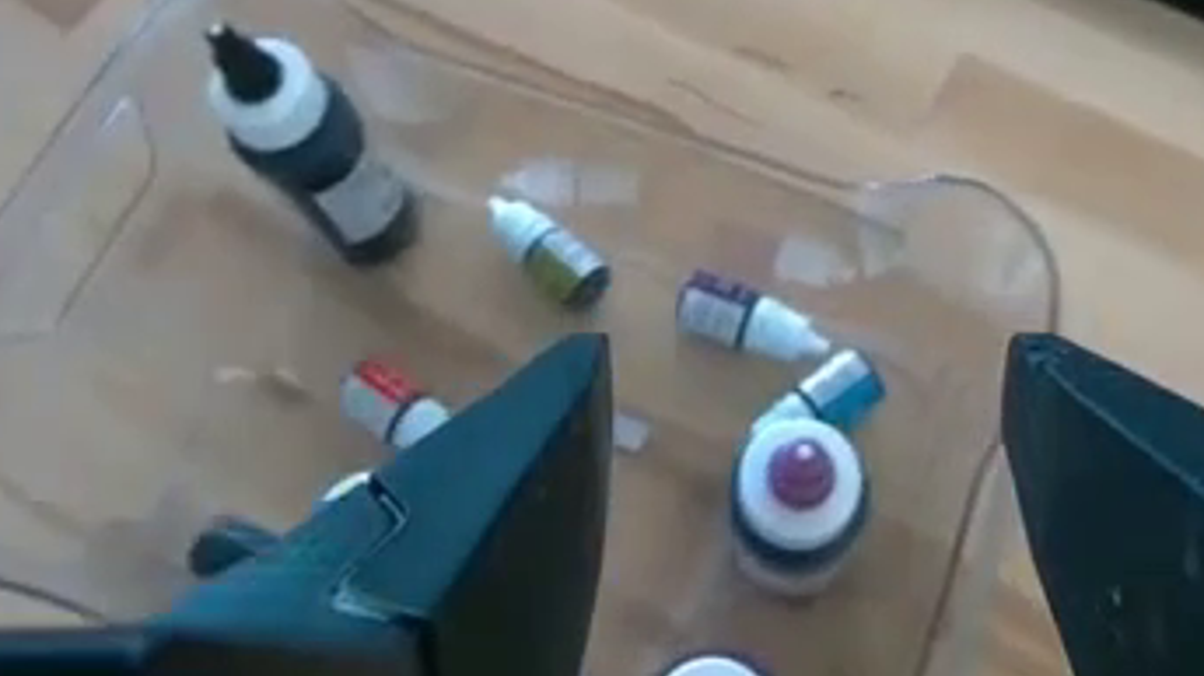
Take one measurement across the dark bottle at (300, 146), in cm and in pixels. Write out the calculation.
Real span: about 3.1 cm
Edge pixels: (268, 179), (347, 100)
Apparent span = sqrt((347 - 268)^2 + (179 - 100)^2) = 112 px
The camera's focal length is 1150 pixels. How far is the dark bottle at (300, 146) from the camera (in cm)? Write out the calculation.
Distance from the camera = focal length * real span / apparent span = 1150 * 3.1 / 112 = 31.8 cm
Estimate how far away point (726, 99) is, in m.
0.415
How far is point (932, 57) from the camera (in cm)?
41.9
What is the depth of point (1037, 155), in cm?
40.0
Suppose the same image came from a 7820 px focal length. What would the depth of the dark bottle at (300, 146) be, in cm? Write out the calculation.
Distance from the camera = focal length * real span / apparent span = 7820 * 3.1 / 112 = 216.4 cm
